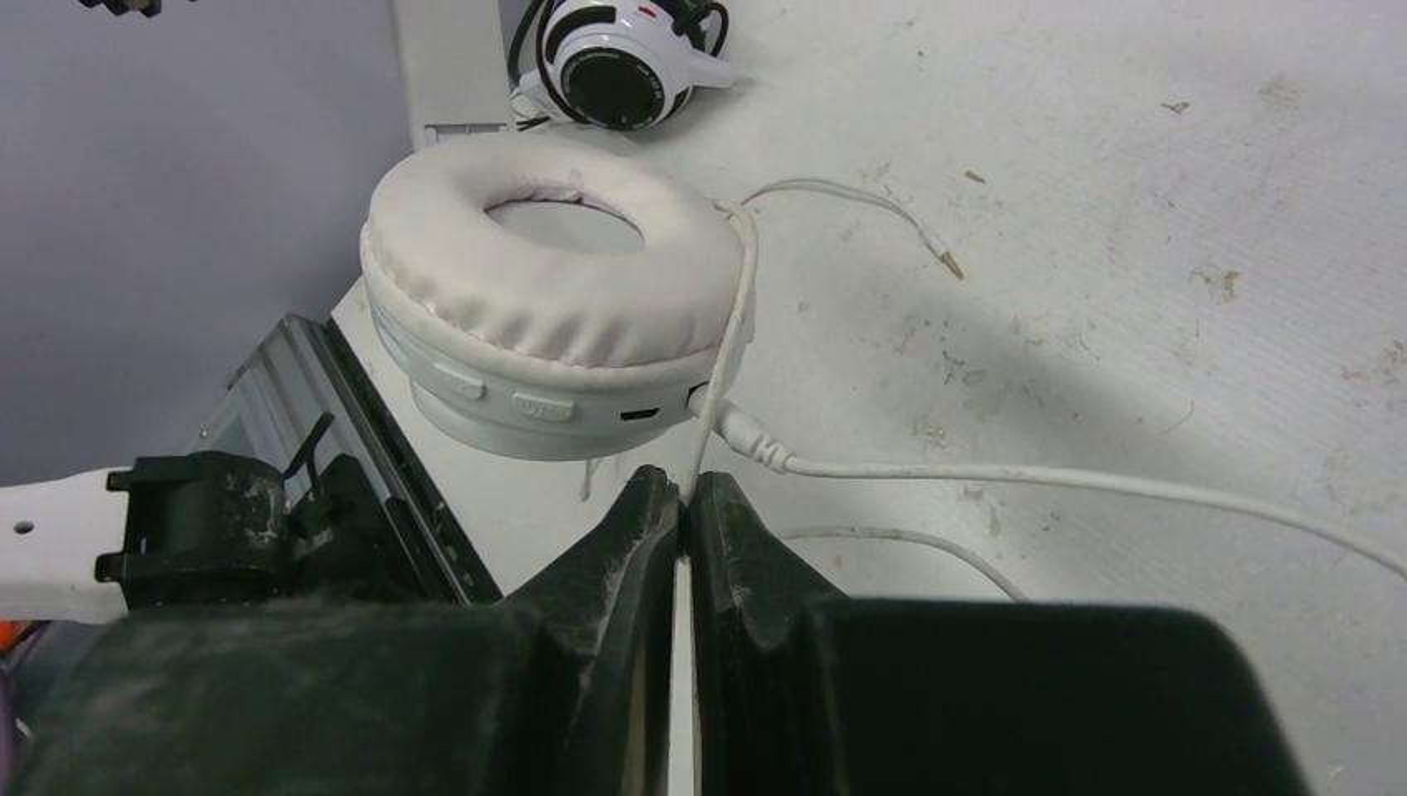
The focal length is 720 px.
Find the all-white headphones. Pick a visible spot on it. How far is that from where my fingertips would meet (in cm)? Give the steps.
Where the fingertips would meet: pixel (683, 485), depth ~ 14.9 cm
All-white headphones: pixel (550, 340), depth ~ 12.6 cm
Forward = object depth - fingertip depth = 12.6 - 14.9 = -2.3 cm
Right of the fingertips ~ -2.3 cm
Down from the fingertips ~ -2.8 cm
Total distance = sqrt(forward**2 + right**2 + down**2) = sqrt((-2.3)**2 + (-2.3)**2 + (-2.8)**2) = 4.3 cm
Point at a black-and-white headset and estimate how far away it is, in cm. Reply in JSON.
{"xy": [628, 58], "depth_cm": 42.9}
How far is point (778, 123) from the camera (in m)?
0.451
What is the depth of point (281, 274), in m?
0.611
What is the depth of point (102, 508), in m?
0.346
